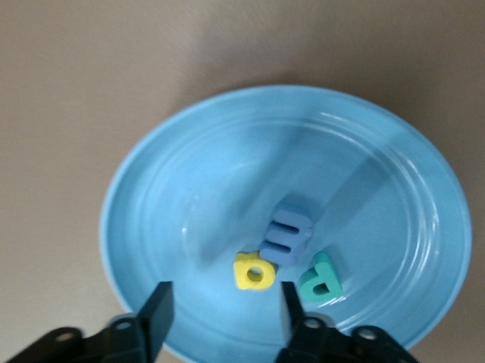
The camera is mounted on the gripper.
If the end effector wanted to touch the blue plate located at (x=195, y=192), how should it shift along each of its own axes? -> left by 0.7 inches, then up by 2.3 inches, then forward by 0.4 inches
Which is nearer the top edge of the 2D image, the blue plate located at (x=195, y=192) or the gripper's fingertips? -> the blue plate located at (x=195, y=192)
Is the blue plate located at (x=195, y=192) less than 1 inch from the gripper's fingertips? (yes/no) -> no
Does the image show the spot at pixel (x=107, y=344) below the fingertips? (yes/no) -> yes
